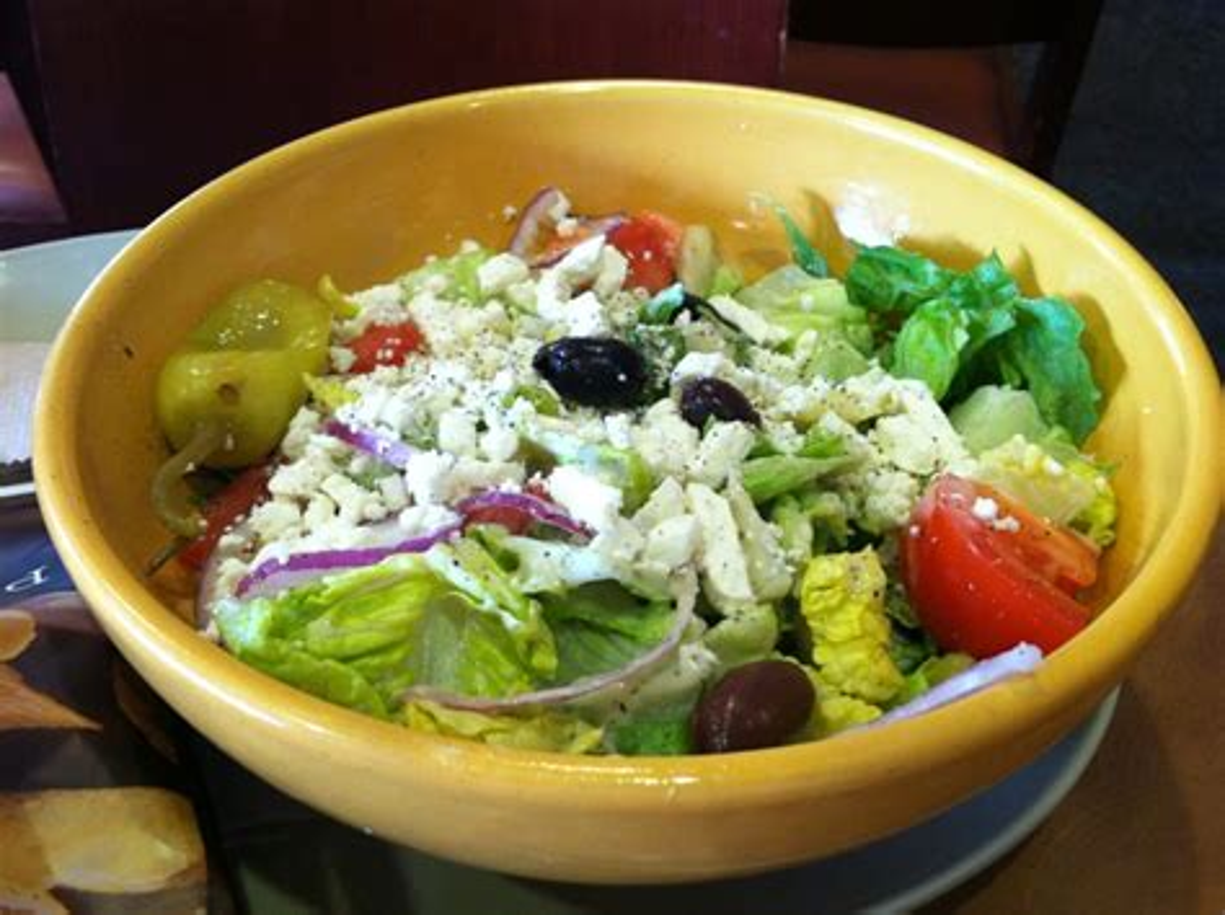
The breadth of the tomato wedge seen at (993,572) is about 3.3 centimeters.
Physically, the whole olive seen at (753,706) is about 2.4 centimeters in length.
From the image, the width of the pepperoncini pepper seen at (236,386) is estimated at 3.0 centimeters.
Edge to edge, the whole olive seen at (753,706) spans 1.6 centimeters.
